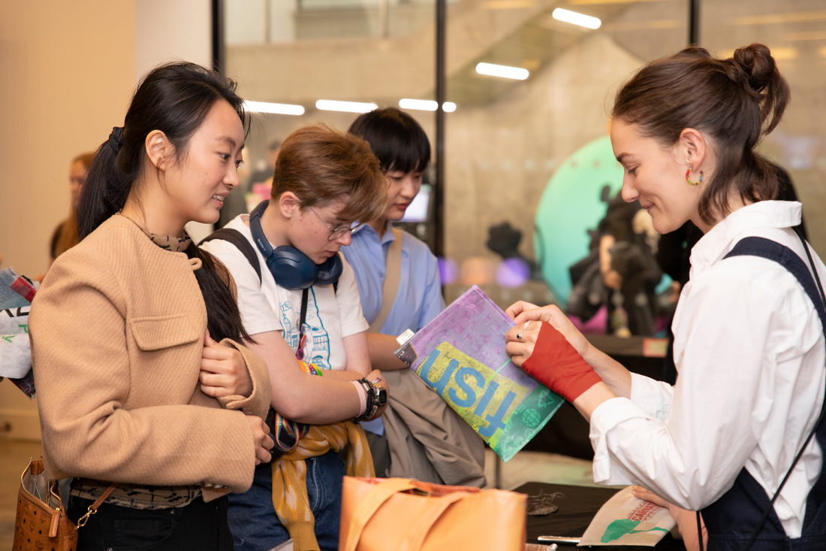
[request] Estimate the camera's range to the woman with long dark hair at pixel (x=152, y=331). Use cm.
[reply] I'd estimate 163.4 centimetres.
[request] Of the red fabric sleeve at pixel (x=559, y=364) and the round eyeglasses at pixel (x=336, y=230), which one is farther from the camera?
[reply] The round eyeglasses, I'd say.
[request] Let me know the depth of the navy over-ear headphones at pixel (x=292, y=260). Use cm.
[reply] Depth: 199.1 centimetres.
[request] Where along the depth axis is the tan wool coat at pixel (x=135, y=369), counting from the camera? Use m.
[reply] The tan wool coat at pixel (x=135, y=369) sits about 1.624 metres away.
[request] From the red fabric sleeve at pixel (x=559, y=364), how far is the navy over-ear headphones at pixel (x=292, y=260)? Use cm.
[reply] It comes to 52.8 centimetres.
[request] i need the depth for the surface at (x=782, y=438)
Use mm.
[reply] It's 1575 millimetres away.
